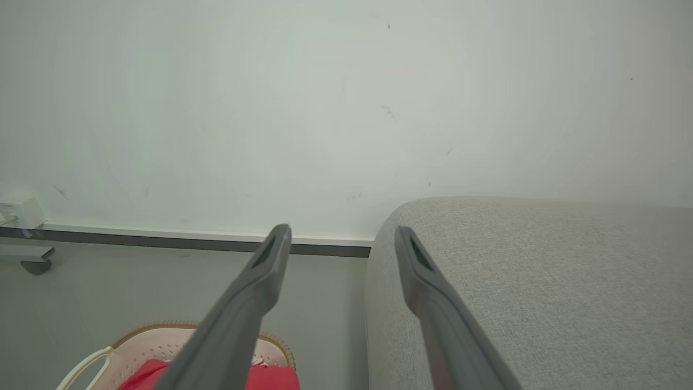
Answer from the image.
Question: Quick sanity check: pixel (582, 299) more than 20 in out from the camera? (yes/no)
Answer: No

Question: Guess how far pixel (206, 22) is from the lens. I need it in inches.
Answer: Maybe 20.2 in.

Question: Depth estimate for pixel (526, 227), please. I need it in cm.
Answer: The camera is 34.1 cm from pixel (526, 227).

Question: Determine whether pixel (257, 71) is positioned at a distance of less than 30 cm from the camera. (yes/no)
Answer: No

